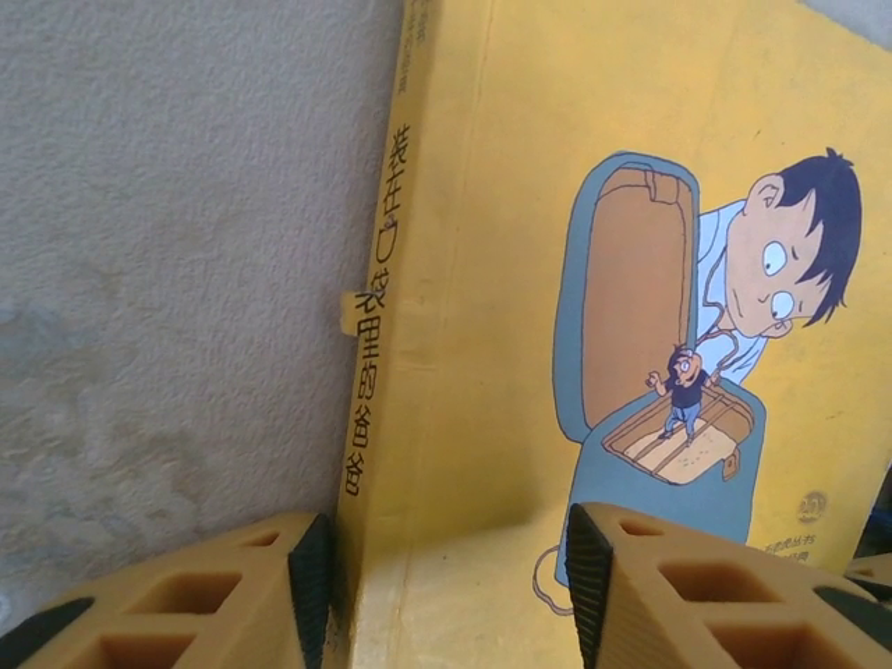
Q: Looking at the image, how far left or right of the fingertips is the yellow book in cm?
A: right: 3 cm
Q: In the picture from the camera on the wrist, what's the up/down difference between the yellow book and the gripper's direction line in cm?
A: up: 3 cm
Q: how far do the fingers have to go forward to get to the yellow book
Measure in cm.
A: 3 cm
